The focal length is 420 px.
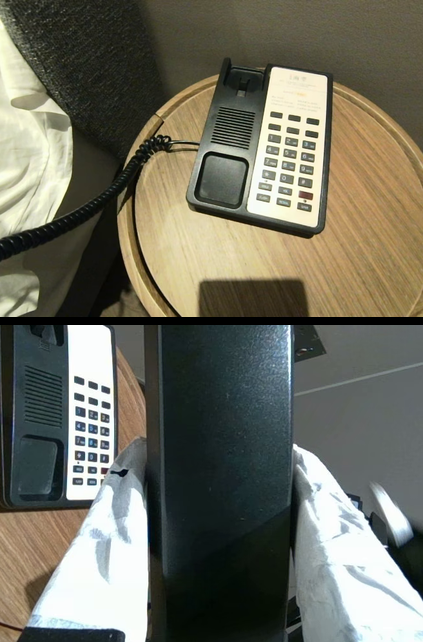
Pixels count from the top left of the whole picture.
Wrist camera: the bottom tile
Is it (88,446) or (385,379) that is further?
(385,379)

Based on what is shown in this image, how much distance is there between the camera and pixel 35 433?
36.9 centimetres

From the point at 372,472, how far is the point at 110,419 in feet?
2.502

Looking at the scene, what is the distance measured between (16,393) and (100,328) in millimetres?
153

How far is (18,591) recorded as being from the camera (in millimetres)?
389

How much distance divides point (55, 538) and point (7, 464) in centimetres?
11.4

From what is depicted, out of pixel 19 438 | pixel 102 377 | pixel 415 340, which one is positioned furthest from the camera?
pixel 415 340

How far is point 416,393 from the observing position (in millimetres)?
1024

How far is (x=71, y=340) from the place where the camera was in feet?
1.378

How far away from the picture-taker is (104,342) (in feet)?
1.534

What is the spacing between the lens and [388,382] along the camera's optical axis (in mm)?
1047

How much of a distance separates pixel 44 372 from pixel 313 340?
649 millimetres

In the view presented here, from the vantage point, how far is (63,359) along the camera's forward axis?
0.402 meters

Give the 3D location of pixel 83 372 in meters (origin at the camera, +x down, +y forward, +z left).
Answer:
(-0.116, 0.429, 0.135)

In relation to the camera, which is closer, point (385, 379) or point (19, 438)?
point (19, 438)

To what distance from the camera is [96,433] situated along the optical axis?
1.444 feet

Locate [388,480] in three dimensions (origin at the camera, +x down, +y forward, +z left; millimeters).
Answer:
(-6, 1028, -417)

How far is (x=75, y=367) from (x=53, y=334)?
0.037 meters

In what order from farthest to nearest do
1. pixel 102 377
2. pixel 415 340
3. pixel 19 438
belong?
pixel 415 340 → pixel 102 377 → pixel 19 438

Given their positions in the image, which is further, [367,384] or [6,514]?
[367,384]

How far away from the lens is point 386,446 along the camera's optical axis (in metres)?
1.036

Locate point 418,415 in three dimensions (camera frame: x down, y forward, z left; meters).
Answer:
(-0.158, 1.019, -0.480)
